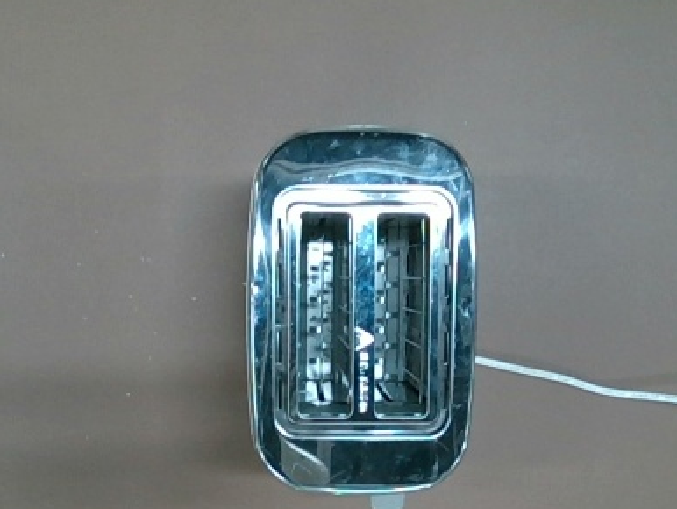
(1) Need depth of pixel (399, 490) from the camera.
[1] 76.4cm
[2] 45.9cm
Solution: 2
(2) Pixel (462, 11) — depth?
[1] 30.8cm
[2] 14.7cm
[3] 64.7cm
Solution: 3
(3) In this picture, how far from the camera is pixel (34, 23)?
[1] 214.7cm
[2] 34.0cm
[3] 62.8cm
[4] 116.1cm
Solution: 3
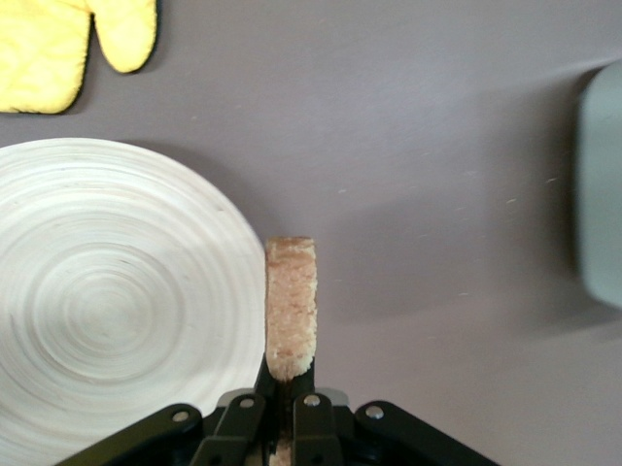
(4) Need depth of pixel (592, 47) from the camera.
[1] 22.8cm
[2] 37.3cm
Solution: 2
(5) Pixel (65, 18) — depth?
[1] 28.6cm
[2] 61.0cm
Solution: 1
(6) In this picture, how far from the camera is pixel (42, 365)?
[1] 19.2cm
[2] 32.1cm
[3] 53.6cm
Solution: 2
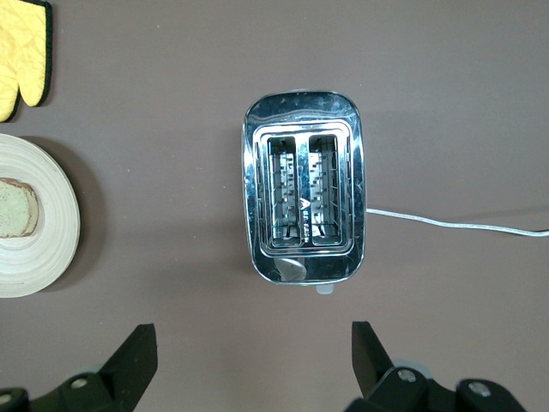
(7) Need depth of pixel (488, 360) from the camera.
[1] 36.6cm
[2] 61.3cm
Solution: 2
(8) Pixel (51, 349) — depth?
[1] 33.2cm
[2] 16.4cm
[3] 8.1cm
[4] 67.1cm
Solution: 4
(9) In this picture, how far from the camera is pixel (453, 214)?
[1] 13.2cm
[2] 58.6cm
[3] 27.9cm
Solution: 2
